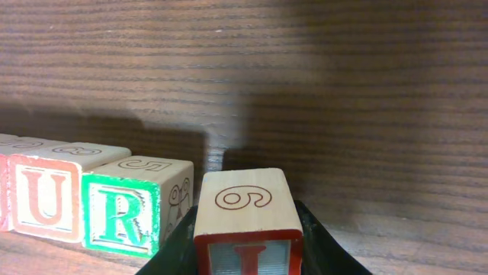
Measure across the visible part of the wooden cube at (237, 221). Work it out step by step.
Real size ≈ 3.0 cm
Edge pixels: (196, 221), (299, 221)
Size in the image = 299 − 196 = 103 px
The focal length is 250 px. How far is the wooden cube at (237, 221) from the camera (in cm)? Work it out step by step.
Depth = focal length × real size ÷ size in the image = 250 × 3.0 ÷ 103 = 7.3 cm
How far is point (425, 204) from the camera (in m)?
0.094
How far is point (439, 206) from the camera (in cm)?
9.3
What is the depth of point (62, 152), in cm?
9.6
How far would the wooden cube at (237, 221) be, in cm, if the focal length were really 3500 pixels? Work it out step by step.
Depth = focal length × real size ÷ size in the image = 3500 × 3.0 ÷ 103 = 101.9 cm
